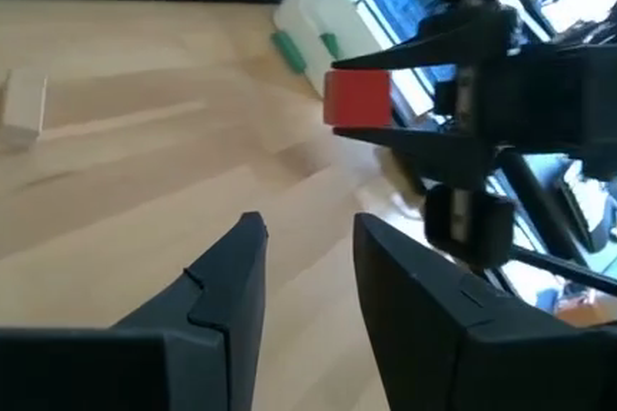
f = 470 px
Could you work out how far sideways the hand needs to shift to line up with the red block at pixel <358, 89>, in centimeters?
4.1 cm right.
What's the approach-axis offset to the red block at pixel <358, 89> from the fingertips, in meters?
Around 0.142 m.
